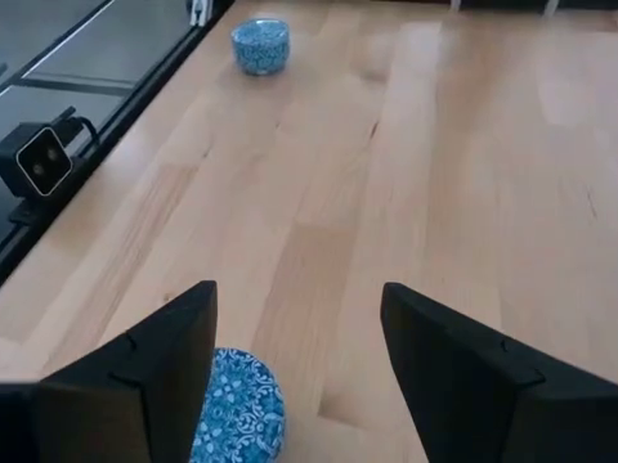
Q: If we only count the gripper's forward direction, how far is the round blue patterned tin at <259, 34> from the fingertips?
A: Approximately 0.385 meters.
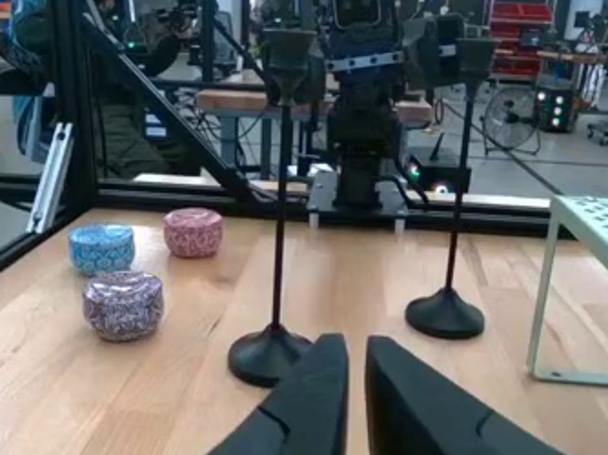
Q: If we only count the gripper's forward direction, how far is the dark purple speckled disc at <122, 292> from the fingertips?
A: Approximately 0.321 meters.
